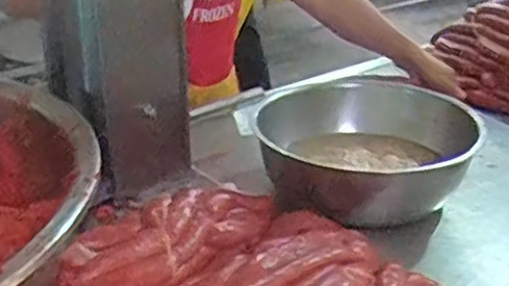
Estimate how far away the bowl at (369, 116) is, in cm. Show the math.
Opposite edges: (253, 130), (485, 130)
Actual size ≈ 35.1 cm
Size in the image = 485 − 253 = 232 px
Focal length ≈ 710 px
Depth = focal length × actual size / size in the image = 710 × 35.1 / 232 = 107.4 cm
